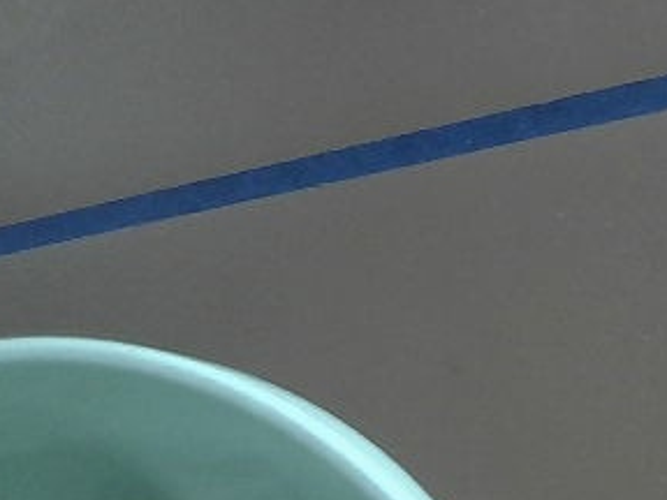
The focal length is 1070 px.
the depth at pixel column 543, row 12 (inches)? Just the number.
12.2
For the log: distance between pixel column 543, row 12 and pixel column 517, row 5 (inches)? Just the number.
0.3
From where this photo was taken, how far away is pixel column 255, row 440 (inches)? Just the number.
7.6
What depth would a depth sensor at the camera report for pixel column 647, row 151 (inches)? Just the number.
11.6
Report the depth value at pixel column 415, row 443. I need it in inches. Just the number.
12.5
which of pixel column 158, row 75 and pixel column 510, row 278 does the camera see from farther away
pixel column 158, row 75
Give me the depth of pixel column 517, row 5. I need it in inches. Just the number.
12.3
